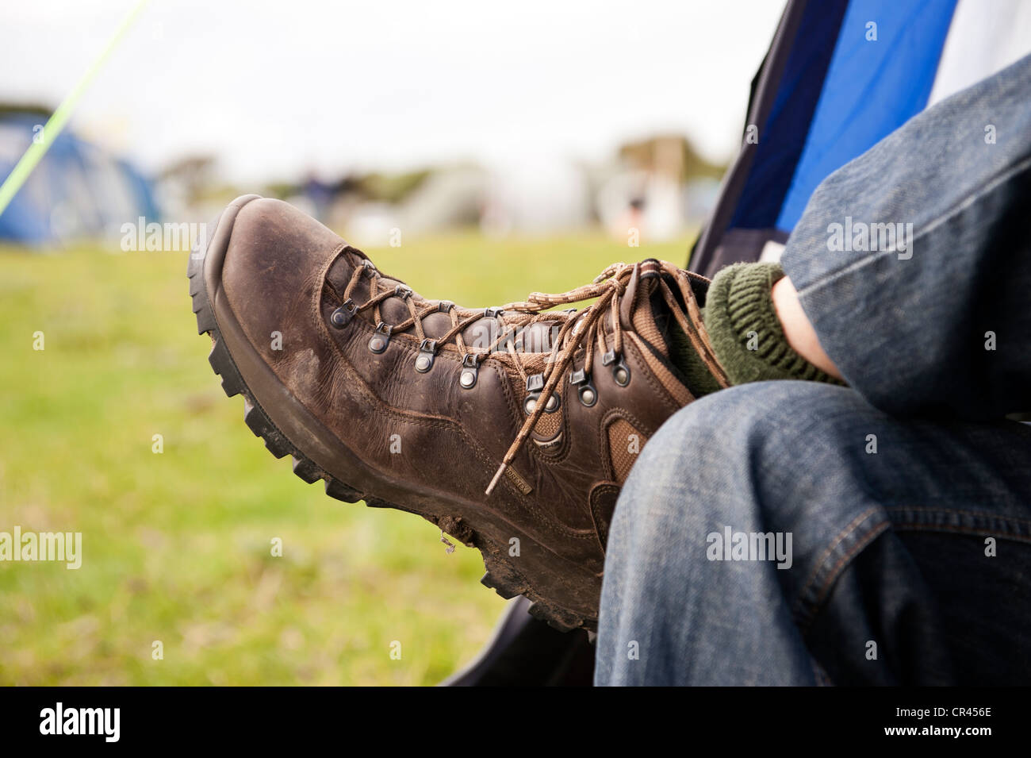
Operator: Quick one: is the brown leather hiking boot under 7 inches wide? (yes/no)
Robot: Yes.
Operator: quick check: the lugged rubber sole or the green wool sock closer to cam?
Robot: The green wool sock.
